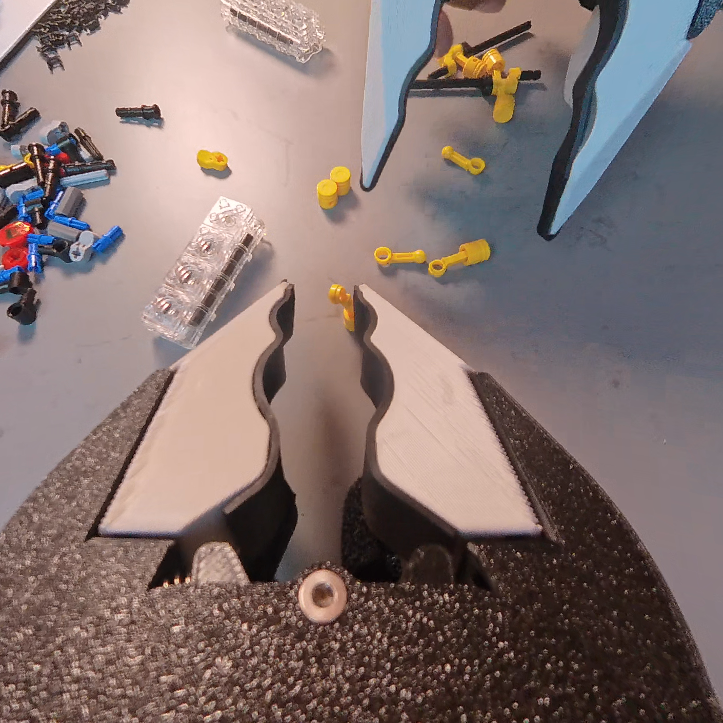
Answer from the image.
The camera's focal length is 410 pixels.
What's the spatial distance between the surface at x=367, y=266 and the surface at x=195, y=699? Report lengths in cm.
16.4
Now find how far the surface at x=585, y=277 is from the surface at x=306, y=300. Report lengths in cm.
12.3
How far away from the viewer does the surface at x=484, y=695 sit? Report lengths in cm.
4.8
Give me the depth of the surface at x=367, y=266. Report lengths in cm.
18.6
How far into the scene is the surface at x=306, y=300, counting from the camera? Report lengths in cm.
18.0
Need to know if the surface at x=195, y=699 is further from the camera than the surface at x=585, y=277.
no
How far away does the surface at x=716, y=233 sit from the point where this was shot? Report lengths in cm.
19.6
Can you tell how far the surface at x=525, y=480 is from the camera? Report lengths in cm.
7.5
